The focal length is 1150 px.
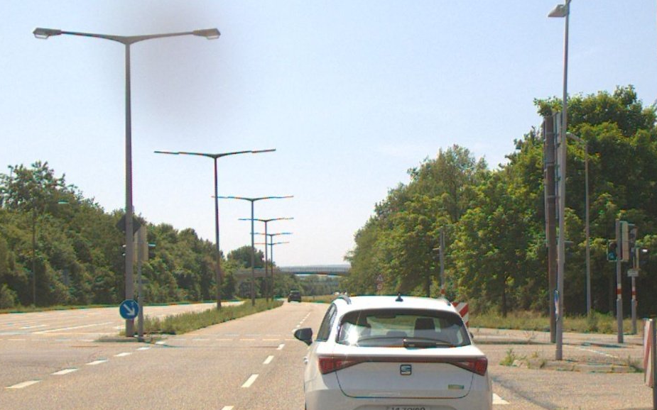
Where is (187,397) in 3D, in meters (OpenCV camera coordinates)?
(-2.00, 2.63, 16.37)

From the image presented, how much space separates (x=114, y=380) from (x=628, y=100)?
44.2 metres

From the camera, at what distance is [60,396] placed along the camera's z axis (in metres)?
16.4

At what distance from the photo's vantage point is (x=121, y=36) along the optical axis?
3595 centimetres

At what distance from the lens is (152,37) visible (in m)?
35.9

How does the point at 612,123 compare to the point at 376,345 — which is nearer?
the point at 376,345

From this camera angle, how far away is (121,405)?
49.9 ft

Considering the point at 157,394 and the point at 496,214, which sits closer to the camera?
the point at 157,394

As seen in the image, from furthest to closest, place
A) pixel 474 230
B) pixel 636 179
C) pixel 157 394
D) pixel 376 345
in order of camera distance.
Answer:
pixel 474 230 > pixel 636 179 > pixel 157 394 > pixel 376 345

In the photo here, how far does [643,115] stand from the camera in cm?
5813

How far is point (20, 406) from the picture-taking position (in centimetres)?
1511

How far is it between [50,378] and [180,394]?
405cm

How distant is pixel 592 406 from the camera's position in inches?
584

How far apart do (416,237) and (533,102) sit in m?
10.8

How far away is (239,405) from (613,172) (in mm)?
46167

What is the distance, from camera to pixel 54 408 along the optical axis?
14744 millimetres

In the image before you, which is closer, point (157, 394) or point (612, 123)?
point (157, 394)

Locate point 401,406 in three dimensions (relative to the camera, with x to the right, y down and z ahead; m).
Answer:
(0.61, 1.60, 9.47)

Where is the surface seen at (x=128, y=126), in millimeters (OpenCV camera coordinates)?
(-6098, -2279, 35609)

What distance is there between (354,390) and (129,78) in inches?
1083

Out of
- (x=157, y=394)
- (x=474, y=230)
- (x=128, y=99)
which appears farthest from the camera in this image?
(x=474, y=230)

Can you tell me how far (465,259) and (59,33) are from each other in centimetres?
2916

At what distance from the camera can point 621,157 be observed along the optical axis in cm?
5576
